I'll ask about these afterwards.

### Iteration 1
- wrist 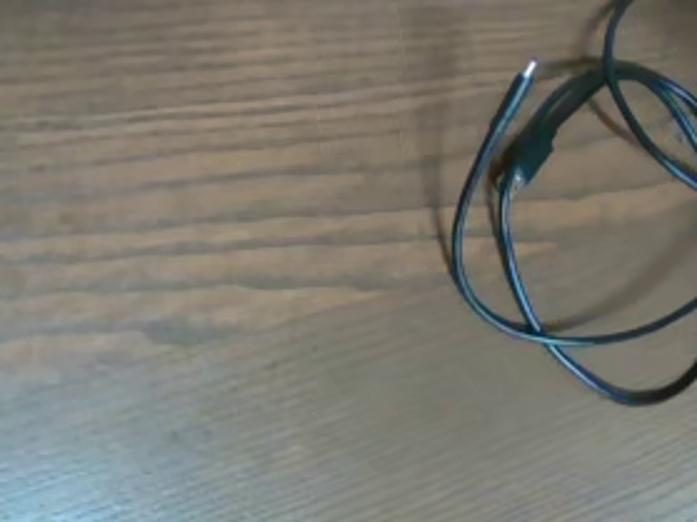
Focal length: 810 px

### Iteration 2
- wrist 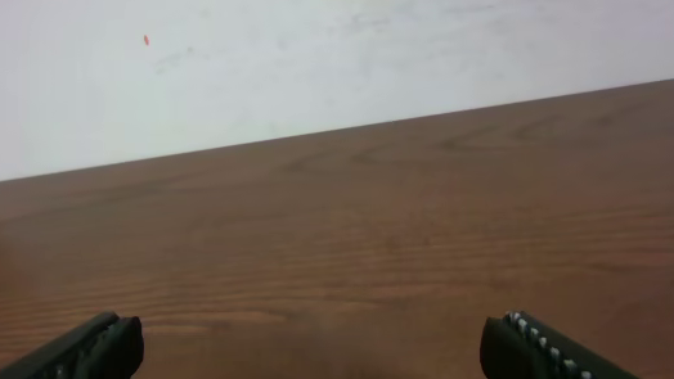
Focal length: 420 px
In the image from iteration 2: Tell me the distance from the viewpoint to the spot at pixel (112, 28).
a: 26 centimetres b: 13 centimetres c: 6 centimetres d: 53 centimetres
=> d: 53 centimetres
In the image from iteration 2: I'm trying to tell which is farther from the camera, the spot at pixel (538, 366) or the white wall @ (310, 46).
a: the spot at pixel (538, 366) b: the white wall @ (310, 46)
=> b: the white wall @ (310, 46)
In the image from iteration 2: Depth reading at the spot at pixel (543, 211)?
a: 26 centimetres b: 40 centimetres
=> b: 40 centimetres
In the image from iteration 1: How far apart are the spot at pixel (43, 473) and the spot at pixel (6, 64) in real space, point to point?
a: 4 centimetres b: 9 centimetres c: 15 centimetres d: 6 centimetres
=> c: 15 centimetres
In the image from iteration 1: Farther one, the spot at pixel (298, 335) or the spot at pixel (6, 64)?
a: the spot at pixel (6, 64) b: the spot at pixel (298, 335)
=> b: the spot at pixel (298, 335)
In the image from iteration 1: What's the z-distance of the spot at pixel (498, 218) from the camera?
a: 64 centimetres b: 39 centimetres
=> b: 39 centimetres
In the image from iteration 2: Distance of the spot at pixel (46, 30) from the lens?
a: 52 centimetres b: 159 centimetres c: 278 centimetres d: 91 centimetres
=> a: 52 centimetres
